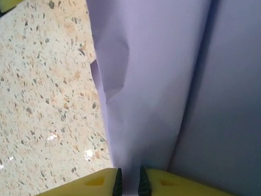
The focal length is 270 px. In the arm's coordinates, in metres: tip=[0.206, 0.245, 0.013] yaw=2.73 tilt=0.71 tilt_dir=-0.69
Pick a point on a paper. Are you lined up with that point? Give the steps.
Paper: pixel (194, 39)
Going straight down, the gripper lands at: (132, 180)
Offset right in the image ≈ 0.021 m
Offset up in the image ≈ 0.050 m
Image right, in the arm's axes = (cos(yaw), sin(yaw)) = (cos(2.73), sin(2.73)) = (-0.916, 0.400)
Image up, in the arm's axes = (-sin(yaw), cos(yaw)) = (-0.400, -0.916)
Move = offset right × image right + offset up × image up = 0.021 × (-0.916, 0.400) + 0.050 × (-0.400, -0.916) = (-0.039, -0.037) m
New position = tip + move = (0.206, 0.245) + (-0.039, -0.037) = (0.167, 0.208) m
Length of the move = √((-0.039)² + (-0.037)²) = 0.054 m
Lined up (within 0.02 m)? 0.054 ≥ 0.02, so no
